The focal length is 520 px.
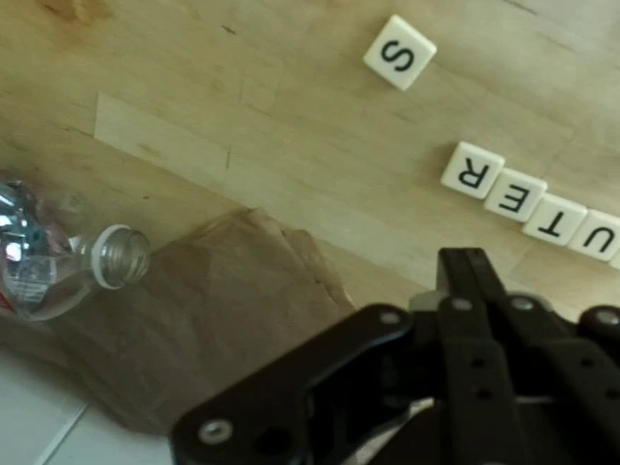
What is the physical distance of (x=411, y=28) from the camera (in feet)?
0.557

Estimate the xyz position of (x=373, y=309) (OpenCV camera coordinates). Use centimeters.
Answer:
(1.5, 1.8, 12.1)

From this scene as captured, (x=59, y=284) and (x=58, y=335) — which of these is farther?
(x=58, y=335)

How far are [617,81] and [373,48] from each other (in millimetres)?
82

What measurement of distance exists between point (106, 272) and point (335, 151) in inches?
4.37

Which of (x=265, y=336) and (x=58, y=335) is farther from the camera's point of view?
(x=58, y=335)

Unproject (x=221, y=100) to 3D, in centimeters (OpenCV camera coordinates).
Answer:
(-3.4, -5.2, 20.9)

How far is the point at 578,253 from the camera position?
0.666 ft

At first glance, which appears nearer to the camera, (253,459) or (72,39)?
(253,459)

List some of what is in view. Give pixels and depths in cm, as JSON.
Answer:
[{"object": "wooden tabletop", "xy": [297, 149], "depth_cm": 21.2}]

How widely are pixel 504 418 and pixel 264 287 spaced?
0.619ft

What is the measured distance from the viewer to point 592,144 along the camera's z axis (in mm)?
176

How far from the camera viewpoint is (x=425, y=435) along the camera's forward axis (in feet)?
0.280

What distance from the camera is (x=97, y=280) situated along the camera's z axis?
23.5cm

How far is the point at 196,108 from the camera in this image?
21.4 cm

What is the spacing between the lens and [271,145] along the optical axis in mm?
215

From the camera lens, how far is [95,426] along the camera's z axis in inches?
15.53

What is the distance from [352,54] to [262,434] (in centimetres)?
13.8
